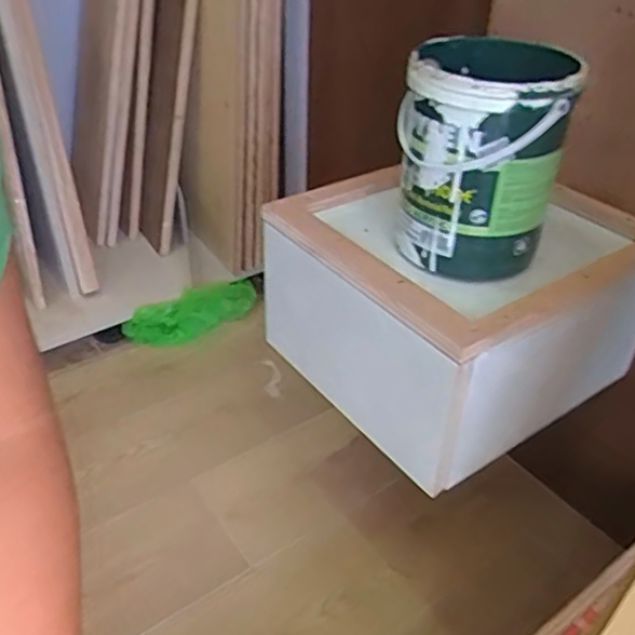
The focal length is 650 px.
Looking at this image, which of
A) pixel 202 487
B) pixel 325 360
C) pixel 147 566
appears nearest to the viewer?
pixel 325 360

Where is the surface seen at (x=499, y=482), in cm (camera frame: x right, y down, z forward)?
(30.8, 27.8, 110.5)

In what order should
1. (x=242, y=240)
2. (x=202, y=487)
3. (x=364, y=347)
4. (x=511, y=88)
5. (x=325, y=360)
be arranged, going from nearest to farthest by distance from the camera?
(x=511, y=88) → (x=364, y=347) → (x=325, y=360) → (x=202, y=487) → (x=242, y=240)

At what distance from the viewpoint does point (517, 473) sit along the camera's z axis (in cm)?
114.3

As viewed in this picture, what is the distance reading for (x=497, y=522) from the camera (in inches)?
41.62

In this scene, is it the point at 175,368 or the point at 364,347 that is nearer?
the point at 364,347

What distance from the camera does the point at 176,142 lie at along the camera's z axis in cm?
143.8

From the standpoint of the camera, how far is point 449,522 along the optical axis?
3.466 feet

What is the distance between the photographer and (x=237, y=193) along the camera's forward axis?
4.650 feet

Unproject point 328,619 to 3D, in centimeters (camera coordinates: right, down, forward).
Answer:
(1.6, 43.4, 93.9)

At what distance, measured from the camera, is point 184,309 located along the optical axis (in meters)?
1.408

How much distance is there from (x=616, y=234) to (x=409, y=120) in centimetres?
37.9

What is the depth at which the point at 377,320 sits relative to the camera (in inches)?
27.43

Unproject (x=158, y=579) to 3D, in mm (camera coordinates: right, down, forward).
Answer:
(-241, 397, 991)

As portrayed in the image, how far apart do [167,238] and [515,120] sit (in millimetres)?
1015

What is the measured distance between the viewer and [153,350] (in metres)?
1.453

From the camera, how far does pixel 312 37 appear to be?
1325 millimetres

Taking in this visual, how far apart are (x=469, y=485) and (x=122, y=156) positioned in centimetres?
104.9

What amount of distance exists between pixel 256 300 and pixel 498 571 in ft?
2.626

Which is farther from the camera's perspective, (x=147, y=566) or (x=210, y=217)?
(x=210, y=217)

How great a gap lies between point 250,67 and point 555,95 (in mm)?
783

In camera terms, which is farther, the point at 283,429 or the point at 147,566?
the point at 283,429

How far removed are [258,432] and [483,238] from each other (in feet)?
2.196
